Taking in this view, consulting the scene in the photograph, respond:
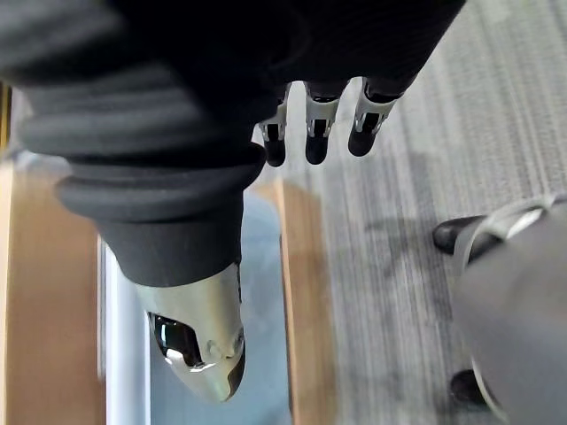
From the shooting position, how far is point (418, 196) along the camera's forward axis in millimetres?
534

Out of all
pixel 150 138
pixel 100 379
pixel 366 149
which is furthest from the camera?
pixel 100 379

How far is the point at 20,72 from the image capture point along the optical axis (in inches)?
1.78

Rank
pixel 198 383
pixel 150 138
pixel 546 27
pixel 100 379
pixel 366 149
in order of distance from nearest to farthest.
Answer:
pixel 150 138, pixel 198 383, pixel 366 149, pixel 100 379, pixel 546 27

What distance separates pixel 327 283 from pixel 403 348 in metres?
0.190

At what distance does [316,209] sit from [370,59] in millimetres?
567

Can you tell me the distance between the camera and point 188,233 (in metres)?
0.060

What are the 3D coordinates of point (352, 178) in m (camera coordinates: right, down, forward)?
(0.166, -0.096, 0.599)

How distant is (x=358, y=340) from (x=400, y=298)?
0.411 feet

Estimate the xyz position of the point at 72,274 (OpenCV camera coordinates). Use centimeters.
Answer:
(-16.9, 4.4, 22.0)

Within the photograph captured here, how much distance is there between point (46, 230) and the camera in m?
0.209

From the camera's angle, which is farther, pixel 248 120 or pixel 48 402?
pixel 48 402

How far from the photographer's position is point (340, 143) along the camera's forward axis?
61.9 centimetres

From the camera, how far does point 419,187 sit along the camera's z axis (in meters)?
0.535

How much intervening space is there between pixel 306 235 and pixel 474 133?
1.252 ft

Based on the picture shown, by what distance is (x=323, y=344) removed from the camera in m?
0.602

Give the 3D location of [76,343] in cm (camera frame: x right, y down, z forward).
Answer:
(-16.3, 9.9, 21.7)

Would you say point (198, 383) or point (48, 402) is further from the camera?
point (48, 402)

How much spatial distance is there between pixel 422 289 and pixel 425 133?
30.7 centimetres

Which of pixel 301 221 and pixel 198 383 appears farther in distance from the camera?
pixel 301 221

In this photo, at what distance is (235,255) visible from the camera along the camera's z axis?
0.073 metres

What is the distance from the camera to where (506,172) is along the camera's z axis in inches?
18.62

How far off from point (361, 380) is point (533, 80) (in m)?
0.644
